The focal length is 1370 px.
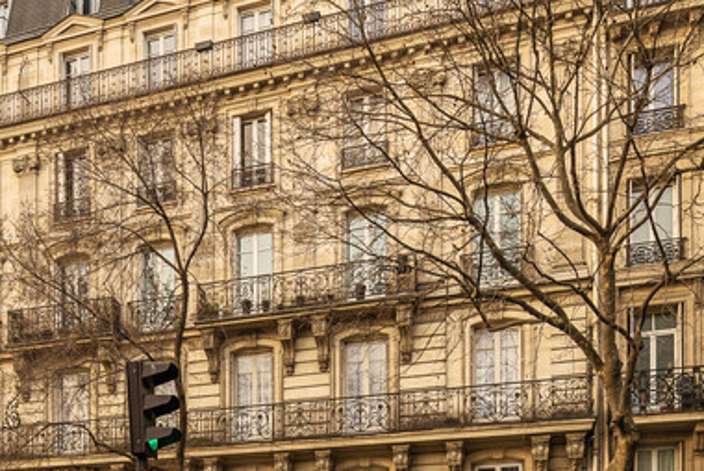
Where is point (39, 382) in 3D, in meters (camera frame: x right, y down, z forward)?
(-7.62, 3.61, 32.95)

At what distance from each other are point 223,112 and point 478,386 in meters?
9.13

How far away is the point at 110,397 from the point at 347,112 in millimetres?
13443

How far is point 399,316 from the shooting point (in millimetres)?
30429

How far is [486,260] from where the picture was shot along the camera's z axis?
98.5 feet

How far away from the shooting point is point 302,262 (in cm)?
3190

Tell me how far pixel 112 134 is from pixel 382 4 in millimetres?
6512

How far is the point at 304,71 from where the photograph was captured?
1242 inches

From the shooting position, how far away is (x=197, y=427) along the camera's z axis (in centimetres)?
3215

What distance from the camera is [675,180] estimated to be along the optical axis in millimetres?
29254

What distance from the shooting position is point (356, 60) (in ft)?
103

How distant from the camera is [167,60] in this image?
34138mm

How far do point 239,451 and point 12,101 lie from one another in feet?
38.4

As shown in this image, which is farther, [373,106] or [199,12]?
[199,12]

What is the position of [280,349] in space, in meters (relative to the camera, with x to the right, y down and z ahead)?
(-1.65, 2.63, 31.71)

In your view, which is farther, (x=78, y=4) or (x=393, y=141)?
(x=78, y=4)

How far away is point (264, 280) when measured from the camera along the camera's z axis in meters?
32.2

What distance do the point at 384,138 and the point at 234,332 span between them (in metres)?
5.81

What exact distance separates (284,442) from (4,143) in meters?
11.5

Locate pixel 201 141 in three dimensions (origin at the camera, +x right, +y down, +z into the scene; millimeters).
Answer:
(-2951, -1835, 26762)

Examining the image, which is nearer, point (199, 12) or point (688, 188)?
point (688, 188)
